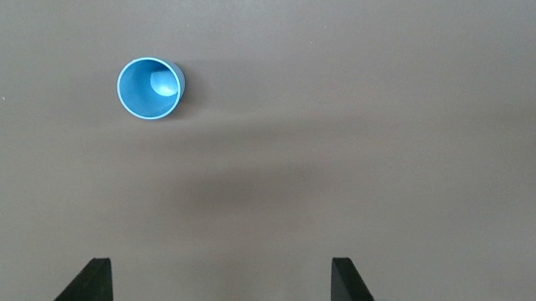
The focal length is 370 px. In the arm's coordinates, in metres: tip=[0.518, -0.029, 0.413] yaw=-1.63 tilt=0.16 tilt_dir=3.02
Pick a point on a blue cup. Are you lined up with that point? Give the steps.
Blue cup: pixel (150, 83)
Where the gripper would land: (242, 98)
Error right in the picture ≈ -0.139 m
Error up in the picture ≈ 0.028 m
Picture right, in the arm's axes = (cos(yaw), sin(yaw)) = (cos(-1.63), sin(-1.63)) = (-0.059, -0.998)
Picture up, in the arm's axes = (-sin(yaw), cos(yaw)) = (0.998, -0.059)
Move = error right · picture right + error up · picture up = -0.139 · (-0.059, -0.998) + 0.028 · (0.998, -0.059) = (0.036, 0.137) m
New position = tip + move = (0.518, -0.029) + (0.036, 0.137) = (0.554, 0.108) m
Length of the move = √(0.036² + 0.137²) = 0.142 m
Lined up (within 0.02 m)? 0.142 ≥ 0.02, so no
